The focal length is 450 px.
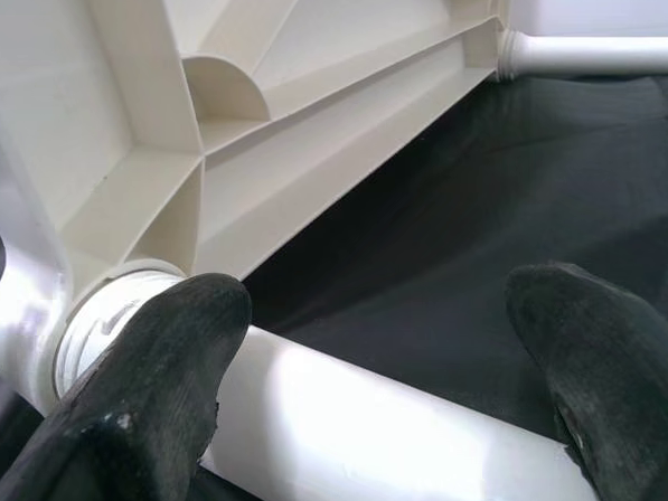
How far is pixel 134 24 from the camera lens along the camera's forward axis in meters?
0.102

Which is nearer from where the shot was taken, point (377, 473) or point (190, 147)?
point (377, 473)

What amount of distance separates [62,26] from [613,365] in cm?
12.7

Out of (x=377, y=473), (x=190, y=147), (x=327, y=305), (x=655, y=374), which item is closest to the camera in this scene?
(x=655, y=374)

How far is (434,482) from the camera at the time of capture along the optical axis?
0.254ft

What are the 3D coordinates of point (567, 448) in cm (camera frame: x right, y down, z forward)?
(4.1, 3.5, 8.0)

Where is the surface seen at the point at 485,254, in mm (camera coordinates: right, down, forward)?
(60, 1, 179)

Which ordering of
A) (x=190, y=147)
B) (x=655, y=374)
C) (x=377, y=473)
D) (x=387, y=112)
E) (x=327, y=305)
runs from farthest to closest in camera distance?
(x=387, y=112), (x=327, y=305), (x=190, y=147), (x=377, y=473), (x=655, y=374)

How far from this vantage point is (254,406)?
0.299ft

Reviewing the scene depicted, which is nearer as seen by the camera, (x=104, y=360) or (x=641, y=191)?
(x=104, y=360)

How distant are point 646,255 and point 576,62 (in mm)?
265

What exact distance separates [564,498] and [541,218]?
0.481 feet

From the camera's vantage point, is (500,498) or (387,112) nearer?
(500,498)

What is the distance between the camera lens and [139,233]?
0.100 m

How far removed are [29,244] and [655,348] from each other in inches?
4.43

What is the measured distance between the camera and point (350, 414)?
88 millimetres

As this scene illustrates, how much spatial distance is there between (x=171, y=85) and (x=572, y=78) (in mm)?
377

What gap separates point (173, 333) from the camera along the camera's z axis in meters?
0.071

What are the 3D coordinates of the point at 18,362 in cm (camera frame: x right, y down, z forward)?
(-6.4, 2.3, 9.2)

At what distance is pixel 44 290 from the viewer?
9.2 centimetres

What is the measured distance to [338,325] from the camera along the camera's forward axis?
151 millimetres

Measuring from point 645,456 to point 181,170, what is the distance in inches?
4.21

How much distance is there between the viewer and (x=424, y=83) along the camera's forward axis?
0.296m
